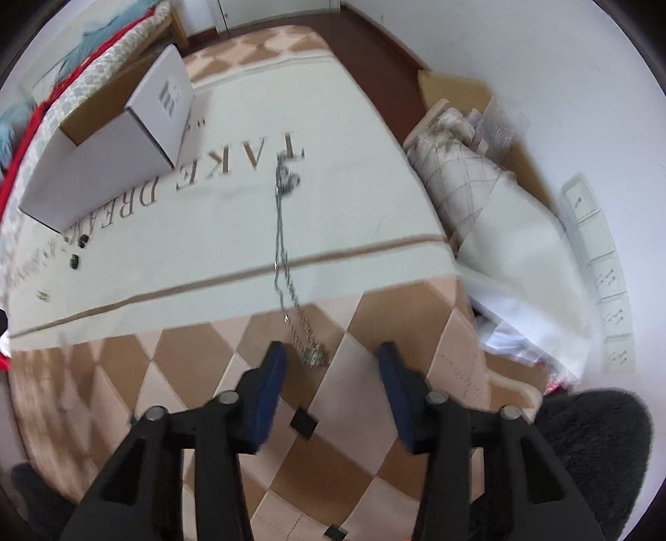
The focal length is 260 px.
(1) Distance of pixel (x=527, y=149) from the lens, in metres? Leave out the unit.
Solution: 0.445
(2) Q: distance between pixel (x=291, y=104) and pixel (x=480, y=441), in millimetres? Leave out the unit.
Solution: 238
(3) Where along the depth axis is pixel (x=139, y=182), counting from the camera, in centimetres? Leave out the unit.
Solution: 15.5
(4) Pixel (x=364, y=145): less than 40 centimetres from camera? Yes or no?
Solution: yes
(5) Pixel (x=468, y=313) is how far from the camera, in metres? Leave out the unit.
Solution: 0.130
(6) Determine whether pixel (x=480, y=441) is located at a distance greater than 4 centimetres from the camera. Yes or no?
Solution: yes
